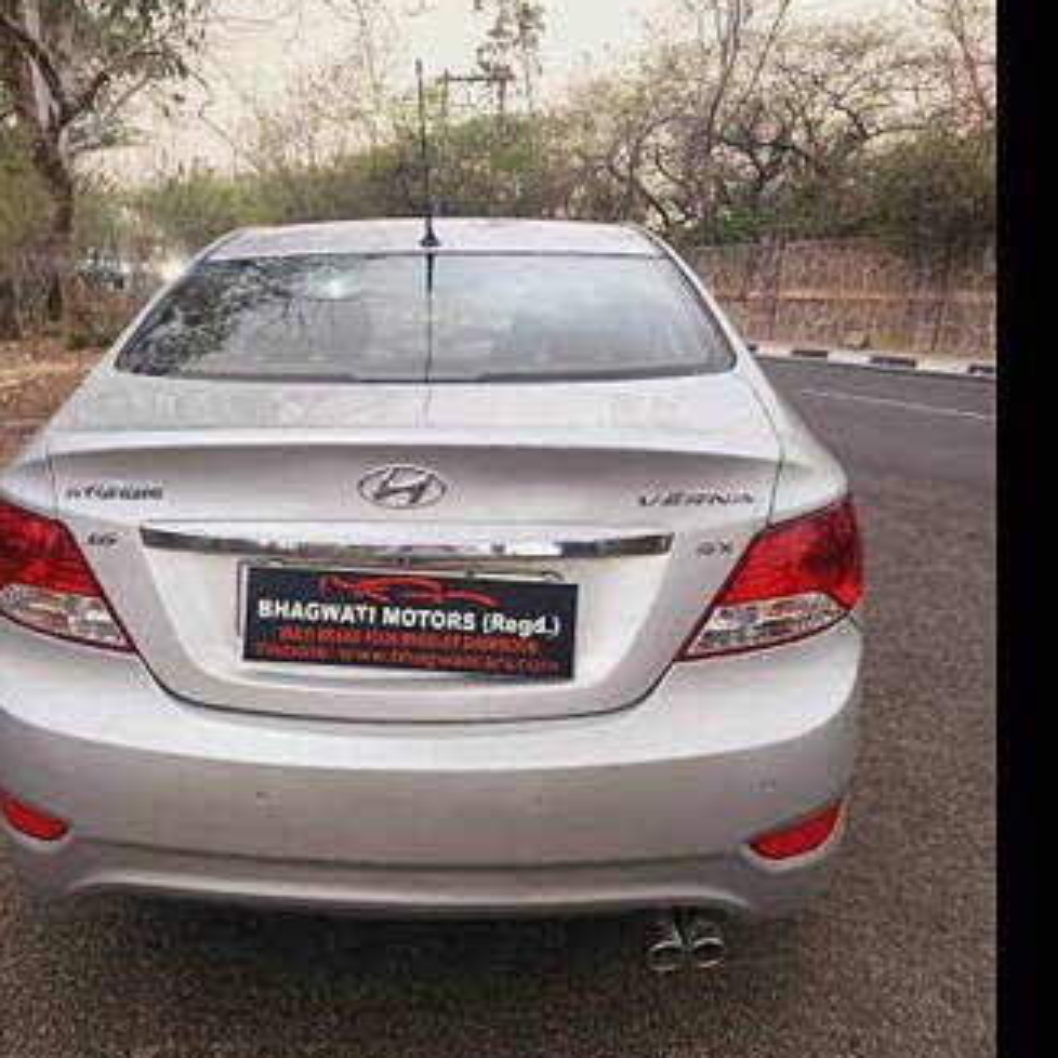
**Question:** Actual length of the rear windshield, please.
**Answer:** 1.41 metres

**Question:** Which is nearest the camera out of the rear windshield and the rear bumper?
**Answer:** The rear bumper

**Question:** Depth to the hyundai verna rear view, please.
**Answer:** 2.21 metres

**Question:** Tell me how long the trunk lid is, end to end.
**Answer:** 1.33 metres

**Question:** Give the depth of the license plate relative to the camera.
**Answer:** 2.21 metres

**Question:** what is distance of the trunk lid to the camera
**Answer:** 2.20 metres

